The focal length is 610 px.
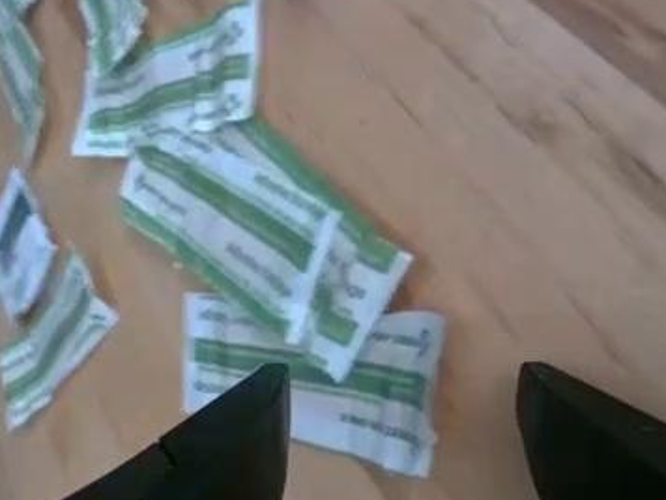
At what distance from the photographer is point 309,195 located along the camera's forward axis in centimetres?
14.7

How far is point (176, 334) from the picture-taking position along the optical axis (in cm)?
18.2

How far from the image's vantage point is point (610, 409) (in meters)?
0.08

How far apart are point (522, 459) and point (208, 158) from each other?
4.47 inches

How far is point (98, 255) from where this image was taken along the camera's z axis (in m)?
0.21

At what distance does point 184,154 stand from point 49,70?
105 millimetres

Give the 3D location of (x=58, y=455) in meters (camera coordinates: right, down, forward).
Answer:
(-0.104, 0.078, 0.228)

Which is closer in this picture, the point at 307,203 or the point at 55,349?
the point at 307,203

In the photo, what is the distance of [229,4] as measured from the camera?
0.565ft

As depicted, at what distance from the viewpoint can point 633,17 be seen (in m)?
0.10

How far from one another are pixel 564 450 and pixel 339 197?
77 mm

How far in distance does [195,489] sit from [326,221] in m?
0.09

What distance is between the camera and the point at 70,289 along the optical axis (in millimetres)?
225

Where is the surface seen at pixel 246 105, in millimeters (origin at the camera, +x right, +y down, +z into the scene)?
(-23, -38, 165)

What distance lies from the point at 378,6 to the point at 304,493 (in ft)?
0.38

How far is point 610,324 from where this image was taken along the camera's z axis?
0.332 ft

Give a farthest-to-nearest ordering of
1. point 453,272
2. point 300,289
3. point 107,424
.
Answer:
point 107,424, point 300,289, point 453,272

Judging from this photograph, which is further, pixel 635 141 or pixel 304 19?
pixel 304 19

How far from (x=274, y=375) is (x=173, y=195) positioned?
0.10 metres

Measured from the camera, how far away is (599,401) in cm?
8.4

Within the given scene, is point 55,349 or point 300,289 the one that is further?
point 55,349

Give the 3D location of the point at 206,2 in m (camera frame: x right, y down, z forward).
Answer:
(-0.036, -0.071, 0.179)

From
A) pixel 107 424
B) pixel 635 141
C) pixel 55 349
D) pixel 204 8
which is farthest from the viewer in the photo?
pixel 55 349
